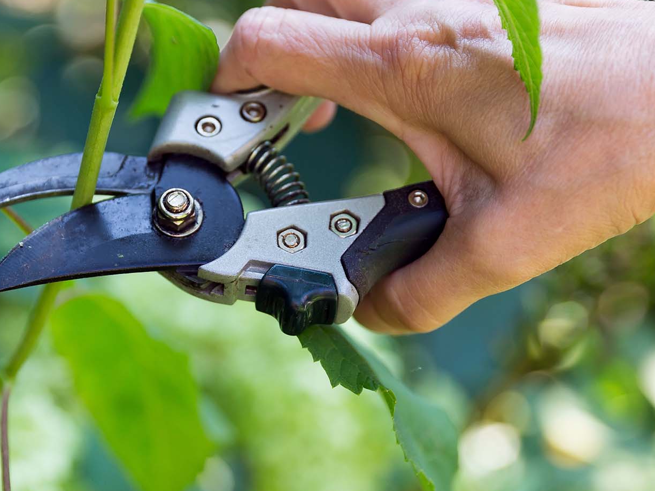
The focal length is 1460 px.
Q1. Give an estimate of the overall length of the silver metal plate at (309, 255). Use m. Digits only.
A1. 0.056

Q2. How much distance separates the camera from the pruning shears at (209, 217) in m? Digits only.
A2. 0.426

Q3. Tell me the distance from the viewpoint to the silver metal plate at (309, 255). Use m. Digits only.
A3. 0.422

Q4. What's the minimum gripper opening that fits around the coiled metal spring at (276, 176) in m? Digits only.
A4. 0.011

